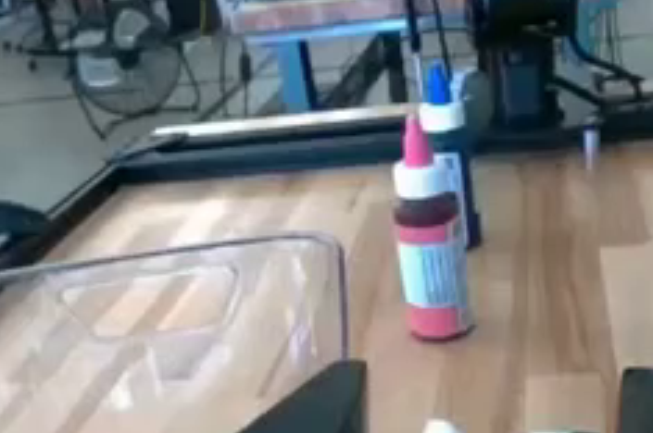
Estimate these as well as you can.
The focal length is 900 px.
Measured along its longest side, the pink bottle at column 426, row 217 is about 12.4cm.
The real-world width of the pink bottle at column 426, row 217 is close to 3.6cm.
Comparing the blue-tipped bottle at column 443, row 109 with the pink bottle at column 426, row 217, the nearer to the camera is the pink bottle.
